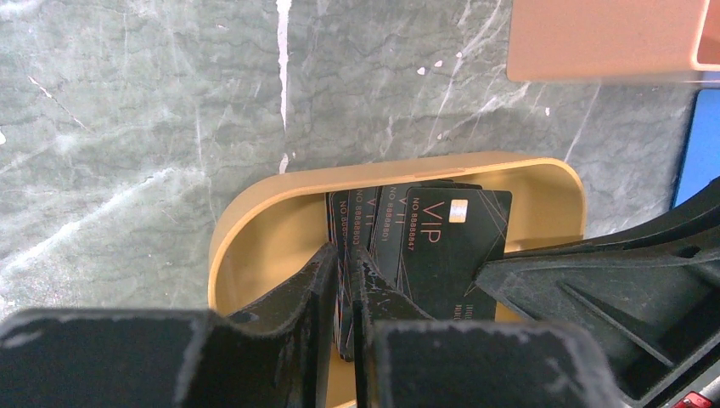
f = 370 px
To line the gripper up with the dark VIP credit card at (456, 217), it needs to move 5.1 centimetres to the right.
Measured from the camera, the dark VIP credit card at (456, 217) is 16.9 centimetres away.
